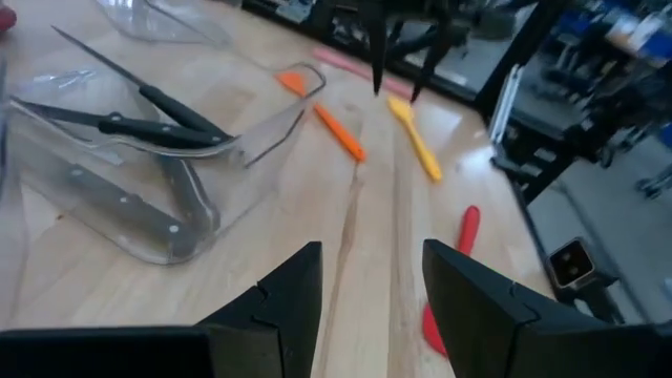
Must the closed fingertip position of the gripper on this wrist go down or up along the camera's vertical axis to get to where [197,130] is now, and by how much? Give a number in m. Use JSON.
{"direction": "up", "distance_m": 0.068}

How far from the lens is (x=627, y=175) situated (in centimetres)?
335.9

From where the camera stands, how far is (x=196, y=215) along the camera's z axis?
0.250 metres

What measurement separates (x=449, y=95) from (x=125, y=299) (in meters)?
0.632

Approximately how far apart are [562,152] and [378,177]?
0.523m

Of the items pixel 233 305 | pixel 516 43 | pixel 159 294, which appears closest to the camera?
pixel 233 305

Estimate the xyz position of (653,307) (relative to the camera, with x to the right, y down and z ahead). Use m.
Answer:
(1.740, 0.632, 1.864)

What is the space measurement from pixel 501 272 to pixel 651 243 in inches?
117.97

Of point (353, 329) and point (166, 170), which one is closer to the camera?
point (353, 329)

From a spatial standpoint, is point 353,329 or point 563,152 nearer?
point 353,329

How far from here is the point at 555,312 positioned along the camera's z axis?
6.1 centimetres

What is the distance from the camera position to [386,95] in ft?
1.844

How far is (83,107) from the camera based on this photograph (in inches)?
11.48

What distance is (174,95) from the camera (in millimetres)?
353

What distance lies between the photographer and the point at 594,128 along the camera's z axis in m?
0.665

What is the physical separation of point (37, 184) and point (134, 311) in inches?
4.71

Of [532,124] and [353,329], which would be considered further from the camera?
[532,124]

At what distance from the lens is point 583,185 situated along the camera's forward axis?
2783mm

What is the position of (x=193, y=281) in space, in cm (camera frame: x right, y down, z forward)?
(-9.0, 5.5, 21.1)

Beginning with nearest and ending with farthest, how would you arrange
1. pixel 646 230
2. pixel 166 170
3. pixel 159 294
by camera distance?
1. pixel 159 294
2. pixel 166 170
3. pixel 646 230

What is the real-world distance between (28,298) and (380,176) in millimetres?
299

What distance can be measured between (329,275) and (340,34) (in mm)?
532

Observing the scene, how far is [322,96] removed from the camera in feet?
1.559

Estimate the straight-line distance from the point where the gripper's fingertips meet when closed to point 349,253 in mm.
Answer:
168

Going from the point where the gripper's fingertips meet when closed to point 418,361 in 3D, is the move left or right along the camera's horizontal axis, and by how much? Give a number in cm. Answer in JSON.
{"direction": "right", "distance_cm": 4.2}

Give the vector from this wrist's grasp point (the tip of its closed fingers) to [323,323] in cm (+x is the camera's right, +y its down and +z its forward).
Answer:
(-2.0, 6.6, 11.1)

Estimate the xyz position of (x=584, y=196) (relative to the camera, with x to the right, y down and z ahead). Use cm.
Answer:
(189.8, 3.2, 260.6)
